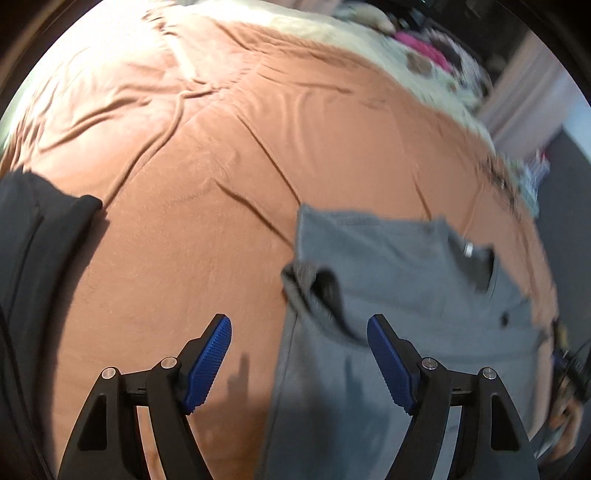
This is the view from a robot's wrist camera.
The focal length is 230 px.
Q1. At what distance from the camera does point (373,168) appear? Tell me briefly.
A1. Somewhere near 33.1 cm.

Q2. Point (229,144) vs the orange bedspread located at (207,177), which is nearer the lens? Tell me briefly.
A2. Should be the orange bedspread located at (207,177).

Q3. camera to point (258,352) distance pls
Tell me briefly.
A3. Estimated at 17.0 cm.

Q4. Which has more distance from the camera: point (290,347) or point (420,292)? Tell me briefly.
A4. My answer is point (420,292).

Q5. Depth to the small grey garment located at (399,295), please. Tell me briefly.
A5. Close to 22.5 cm.

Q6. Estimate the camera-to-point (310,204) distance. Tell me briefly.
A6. It's 25.4 cm away.

